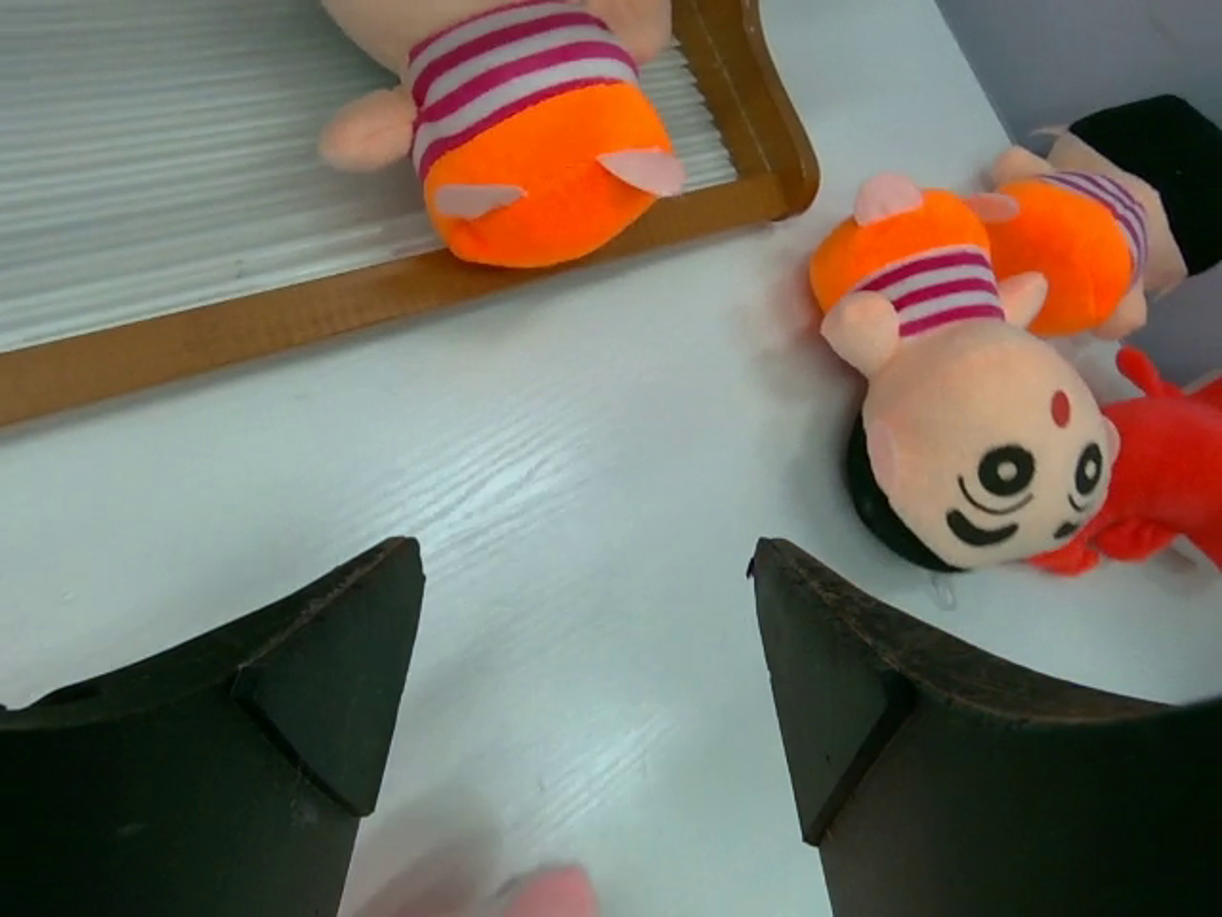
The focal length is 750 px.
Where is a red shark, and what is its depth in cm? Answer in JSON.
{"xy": [1165, 495], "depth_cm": 37.6}
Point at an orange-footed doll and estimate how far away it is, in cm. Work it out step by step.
Pixel: (531, 134)
Edge pixels: (323, 133), (667, 133)
Size in the image = 667 - 323 = 344 px
Real size ≈ 10.9 cm
Depth = focal length × real size / size in the image = 750 × 10.9 / 344 = 23.8 cm
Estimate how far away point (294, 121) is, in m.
0.28
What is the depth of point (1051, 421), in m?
0.29
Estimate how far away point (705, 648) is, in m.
0.31
